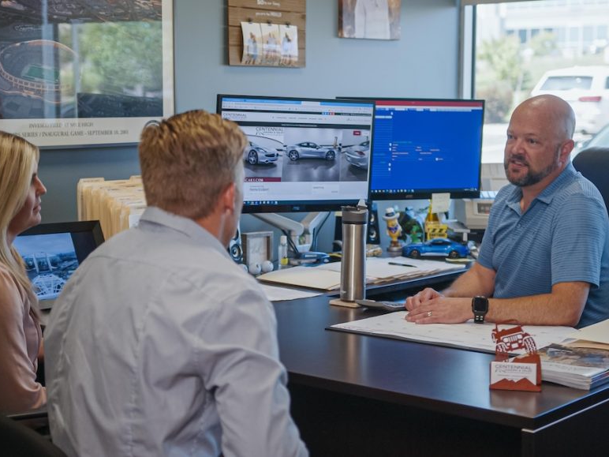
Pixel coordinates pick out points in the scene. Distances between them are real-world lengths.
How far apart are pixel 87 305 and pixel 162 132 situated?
12.4 inches

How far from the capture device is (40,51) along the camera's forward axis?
2.70m

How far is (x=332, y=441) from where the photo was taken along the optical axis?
7.12 ft

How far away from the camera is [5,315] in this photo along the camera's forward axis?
182 centimetres

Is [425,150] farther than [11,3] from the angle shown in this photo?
Yes

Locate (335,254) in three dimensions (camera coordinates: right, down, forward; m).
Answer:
(0.12, 0.10, 3.29)

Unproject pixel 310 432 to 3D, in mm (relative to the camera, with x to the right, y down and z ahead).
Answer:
(15, 510, 2203)

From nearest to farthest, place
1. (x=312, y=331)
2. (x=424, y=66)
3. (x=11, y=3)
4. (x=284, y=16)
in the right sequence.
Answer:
(x=312, y=331)
(x=11, y=3)
(x=284, y=16)
(x=424, y=66)

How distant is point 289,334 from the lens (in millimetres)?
2117

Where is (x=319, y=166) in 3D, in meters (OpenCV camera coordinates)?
(0.05, -0.22, 3.13)

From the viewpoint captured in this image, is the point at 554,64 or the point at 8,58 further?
the point at 554,64

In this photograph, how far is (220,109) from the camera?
113 inches

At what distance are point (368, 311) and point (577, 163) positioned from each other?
0.99 meters

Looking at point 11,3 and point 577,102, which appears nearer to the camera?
point 11,3

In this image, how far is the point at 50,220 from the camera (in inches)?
111

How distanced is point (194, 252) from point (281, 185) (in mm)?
1658

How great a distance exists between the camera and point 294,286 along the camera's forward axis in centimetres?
273

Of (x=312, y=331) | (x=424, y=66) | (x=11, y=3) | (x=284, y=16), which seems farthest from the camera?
(x=424, y=66)

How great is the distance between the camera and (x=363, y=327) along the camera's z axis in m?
2.15

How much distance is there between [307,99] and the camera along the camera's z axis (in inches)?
121

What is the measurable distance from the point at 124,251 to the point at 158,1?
177 centimetres

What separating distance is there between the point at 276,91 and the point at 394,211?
2.24 ft

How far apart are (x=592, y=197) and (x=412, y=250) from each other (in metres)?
0.95
